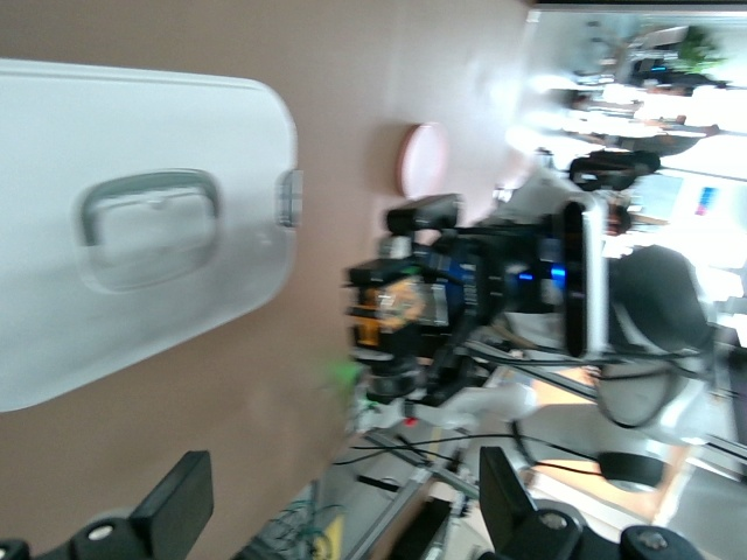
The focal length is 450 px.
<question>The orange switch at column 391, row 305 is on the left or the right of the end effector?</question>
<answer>Right.</answer>
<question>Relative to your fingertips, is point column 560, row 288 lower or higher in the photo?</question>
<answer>Higher.</answer>
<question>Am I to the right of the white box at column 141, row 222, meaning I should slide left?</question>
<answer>Yes.</answer>
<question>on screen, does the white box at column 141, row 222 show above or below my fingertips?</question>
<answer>Above.</answer>
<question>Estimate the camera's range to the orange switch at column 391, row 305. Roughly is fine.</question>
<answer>29 centimetres.</answer>
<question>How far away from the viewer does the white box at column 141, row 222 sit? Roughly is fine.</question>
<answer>36 centimetres.</answer>
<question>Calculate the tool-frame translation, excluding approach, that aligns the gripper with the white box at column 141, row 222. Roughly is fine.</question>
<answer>Left: 18 centimetres, up: 10 centimetres.</answer>
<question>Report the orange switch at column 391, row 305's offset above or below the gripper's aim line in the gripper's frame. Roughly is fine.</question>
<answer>Up: 4 centimetres.</answer>
